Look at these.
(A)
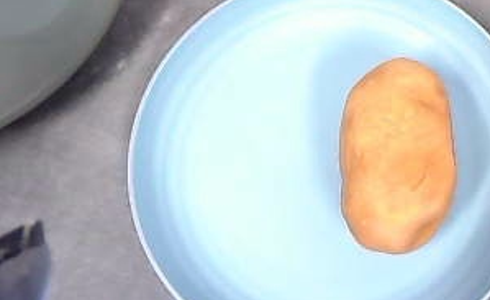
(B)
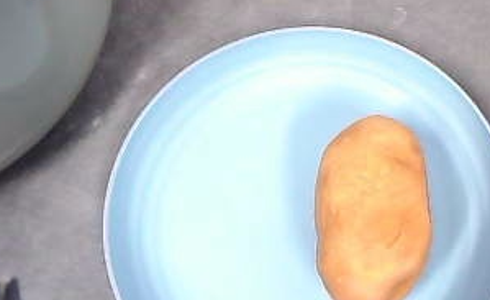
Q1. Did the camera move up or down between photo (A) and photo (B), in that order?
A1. up

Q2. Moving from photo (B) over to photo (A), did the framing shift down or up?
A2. down

